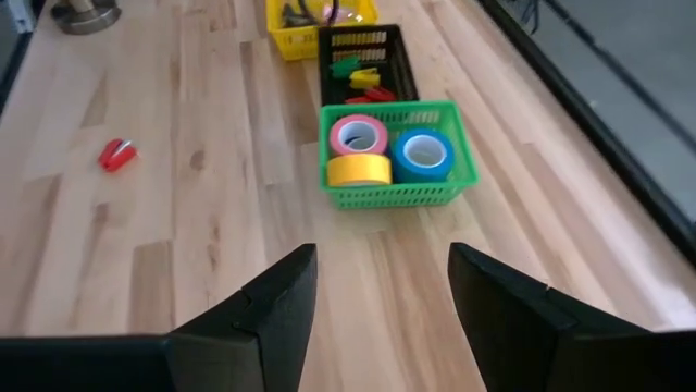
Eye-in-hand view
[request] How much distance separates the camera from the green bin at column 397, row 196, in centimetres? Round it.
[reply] It's 36 centimetres away.
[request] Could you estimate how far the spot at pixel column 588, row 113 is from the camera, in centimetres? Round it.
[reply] 44 centimetres from the camera.
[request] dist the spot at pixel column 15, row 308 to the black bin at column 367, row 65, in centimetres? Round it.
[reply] roughly 48 centimetres
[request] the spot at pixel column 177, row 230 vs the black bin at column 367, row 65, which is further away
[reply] I'd go with the black bin at column 367, row 65.
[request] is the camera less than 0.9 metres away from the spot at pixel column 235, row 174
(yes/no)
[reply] Yes.
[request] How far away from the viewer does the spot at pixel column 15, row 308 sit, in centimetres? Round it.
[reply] It's roughly 33 centimetres from the lens.
